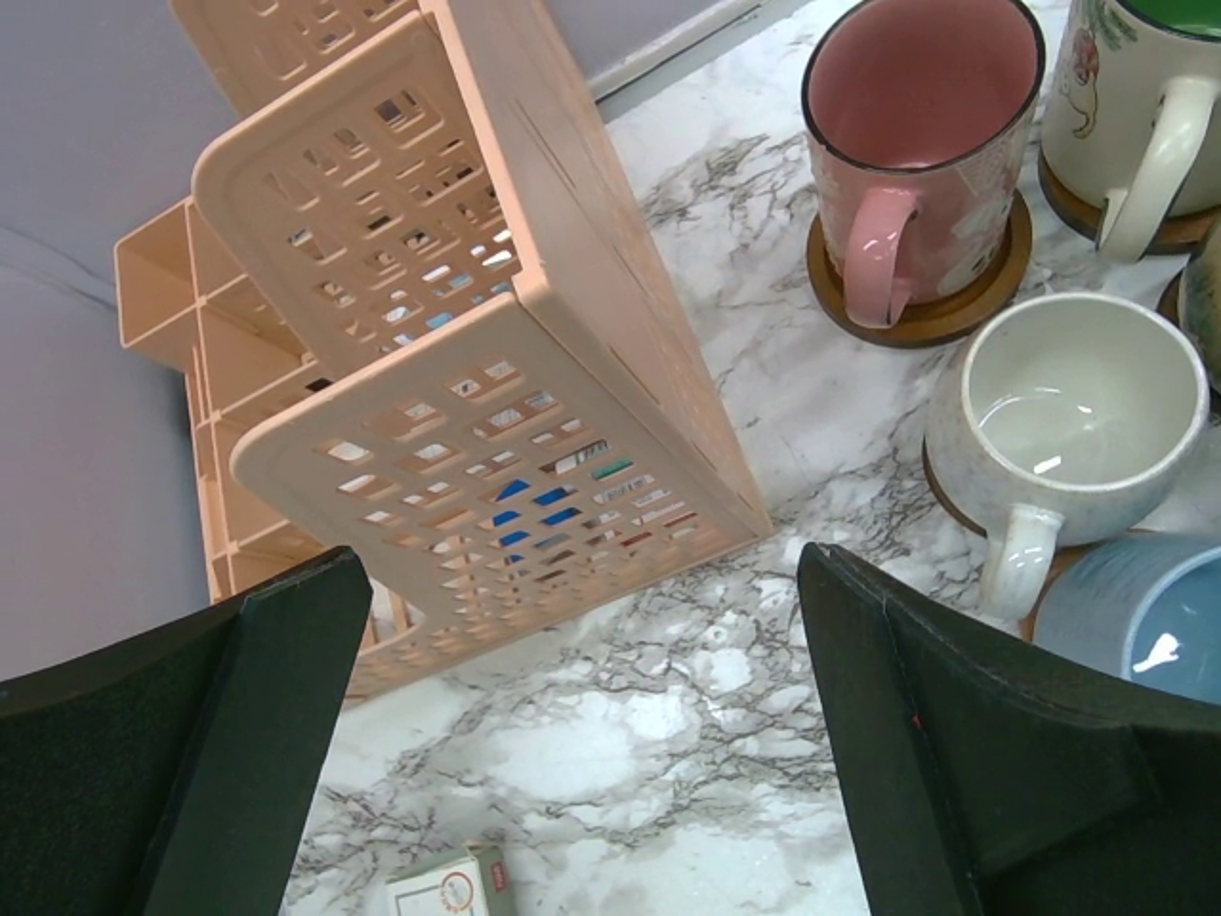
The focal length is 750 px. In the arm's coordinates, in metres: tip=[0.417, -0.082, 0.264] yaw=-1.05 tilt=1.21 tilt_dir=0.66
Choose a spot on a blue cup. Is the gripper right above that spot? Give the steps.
Blue cup: at (1134, 611)
Going straight down, the gripper lands at: (769, 649)
Gap right in the picture ≈ 0.133 m
Gap up in the picture ≈ 0.001 m
Picture right, in the arm's axes = (cos(yaw), sin(yaw)) = (cos(-1.05), sin(-1.05)) = (0.498, -0.867)
Picture up, in the arm's axes = (-sin(yaw), cos(yaw)) = (0.867, 0.498)
Move = gap right × picture right + gap up × picture up = 0.133 × (0.498, -0.867) + 0.001 × (0.867, 0.498) = (0.067, -0.115) m
Goal = tip + move = (0.417, -0.082) + (0.067, -0.115) = (0.484, -0.197) m
Distance to move = √(0.067² + (-0.115)²) = 0.133 m
Lined up (within 0.02 m)? 0.133 ≥ 0.02, so no
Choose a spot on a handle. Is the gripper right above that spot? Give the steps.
Handle: at (874, 296)
Going straight down, the gripper lands at: (769, 649)
Gap right in the picture ≈ 0.065 m
Gap up in the picture ≈ 0.122 m
Picture right, in the arm's axes = (cos(yaw), sin(yaw)) = (cos(-1.05), sin(-1.05)) = (0.498, -0.867)
Picture up, in the arm's axes = (-sin(yaw), cos(yaw)) = (0.867, 0.498)
Move = gap right × picture right + gap up × picture up = 0.065 × (0.498, -0.867) + 0.122 × (0.867, 0.498) = (0.138, 0.004) m
Goal = tip + move = (0.417, -0.082) + (0.138, 0.004) = (0.555, -0.078) m
Distance to move = √(0.138² + 0.004²) = 0.138 m
Lined up (within 0.02 m)? 0.138 ≥ 0.02, so no
